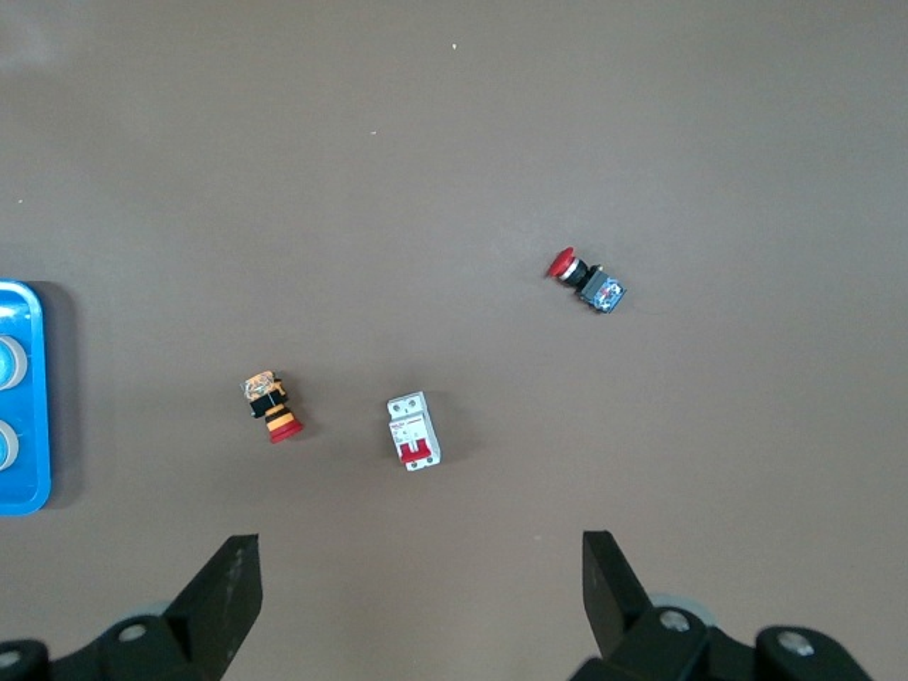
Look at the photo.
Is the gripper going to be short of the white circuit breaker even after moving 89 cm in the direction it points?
no
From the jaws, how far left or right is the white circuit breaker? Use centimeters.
left by 3.1 cm
